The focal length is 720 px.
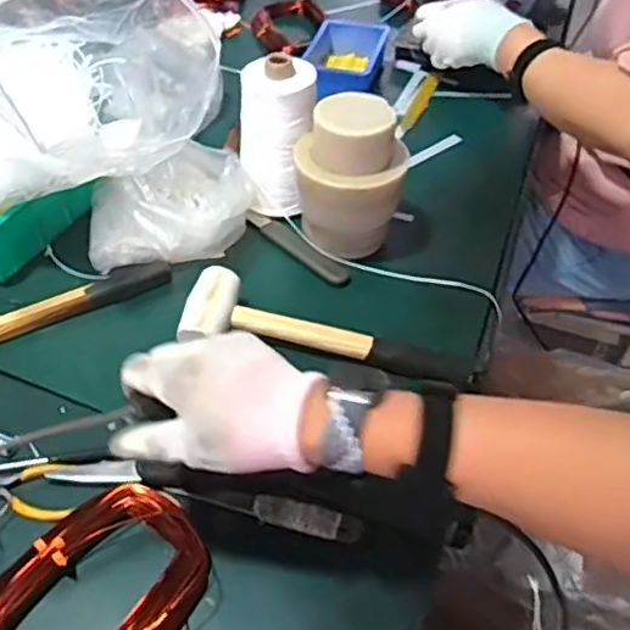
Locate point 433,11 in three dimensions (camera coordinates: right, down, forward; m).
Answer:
(0.159, -0.416, 0.995)

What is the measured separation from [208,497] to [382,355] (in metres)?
0.205

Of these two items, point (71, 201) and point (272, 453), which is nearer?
point (272, 453)

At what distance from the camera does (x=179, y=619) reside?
51.8 cm

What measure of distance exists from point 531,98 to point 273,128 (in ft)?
1.110

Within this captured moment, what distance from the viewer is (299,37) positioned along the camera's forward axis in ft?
3.812

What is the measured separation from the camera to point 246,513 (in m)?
0.568

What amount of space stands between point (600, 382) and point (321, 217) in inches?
23.11

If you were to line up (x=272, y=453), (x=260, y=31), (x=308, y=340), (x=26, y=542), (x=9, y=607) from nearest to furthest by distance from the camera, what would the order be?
(x=272, y=453)
(x=9, y=607)
(x=26, y=542)
(x=308, y=340)
(x=260, y=31)

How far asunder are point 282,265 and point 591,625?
52.8 cm

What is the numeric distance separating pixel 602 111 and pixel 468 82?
276 mm

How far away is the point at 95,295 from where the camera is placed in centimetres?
70.5

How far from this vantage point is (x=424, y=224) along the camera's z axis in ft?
2.736

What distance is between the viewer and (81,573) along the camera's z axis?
53.3cm

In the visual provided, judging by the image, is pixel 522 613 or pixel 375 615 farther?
pixel 522 613

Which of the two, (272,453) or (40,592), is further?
(40,592)

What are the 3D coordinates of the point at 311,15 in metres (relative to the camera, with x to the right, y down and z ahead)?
(-0.007, -0.496, 1.177)

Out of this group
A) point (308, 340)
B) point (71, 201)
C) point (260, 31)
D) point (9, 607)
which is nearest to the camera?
point (9, 607)

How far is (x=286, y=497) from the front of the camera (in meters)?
0.570

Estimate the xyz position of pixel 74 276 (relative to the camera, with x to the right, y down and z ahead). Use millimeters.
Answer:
(-258, -42, 753)

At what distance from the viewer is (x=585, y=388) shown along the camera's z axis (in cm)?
113.2

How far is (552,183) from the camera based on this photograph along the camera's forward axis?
3.729 ft

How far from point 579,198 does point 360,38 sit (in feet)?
1.332
